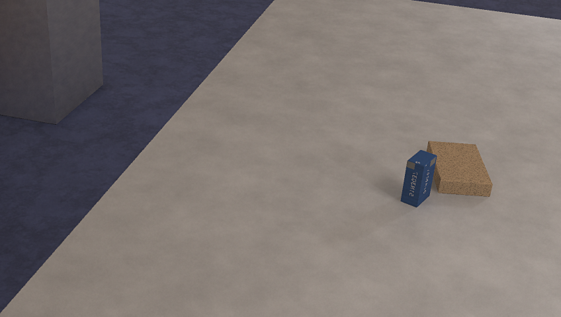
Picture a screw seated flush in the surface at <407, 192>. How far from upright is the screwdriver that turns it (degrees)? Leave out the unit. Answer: 90
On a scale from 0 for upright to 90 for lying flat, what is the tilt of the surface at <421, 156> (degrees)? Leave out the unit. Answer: 90
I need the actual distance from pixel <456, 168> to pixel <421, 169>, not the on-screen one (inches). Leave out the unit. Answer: 3.5
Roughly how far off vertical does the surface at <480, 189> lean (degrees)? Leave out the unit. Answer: 0
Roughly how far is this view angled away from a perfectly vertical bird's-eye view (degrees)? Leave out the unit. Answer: 62
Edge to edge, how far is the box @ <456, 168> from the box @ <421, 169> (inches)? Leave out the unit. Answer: 0.5
